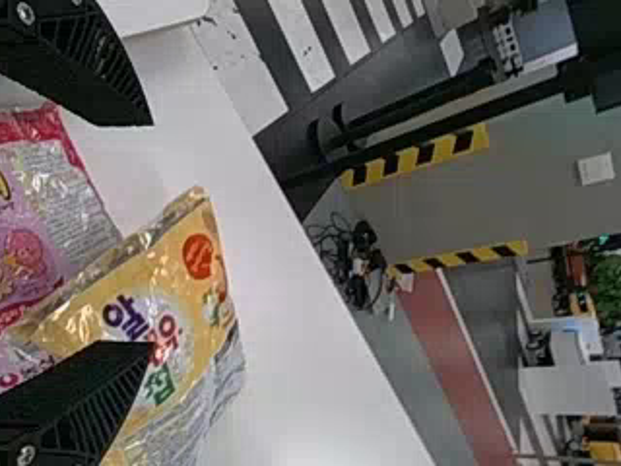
Between the spot at pixel column 577, row 298 and the spot at pixel column 10, row 84, the nearer to the camera turns out to be the spot at pixel column 10, row 84.
From the lens, the spot at pixel column 596, row 336 is about 6.43 m away.
The spot at pixel column 474, row 154 has a depth from the camera of 2.04 m.
The spot at pixel column 474, row 154 and the spot at pixel column 596, row 336 are 5.96 m apart.
Between the spot at pixel column 245, row 63 and the spot at pixel column 243, row 136, the one more in the foreground is the spot at pixel column 243, row 136.
Looking through the camera, the spot at pixel column 268, row 311 is about 0.54 m away.
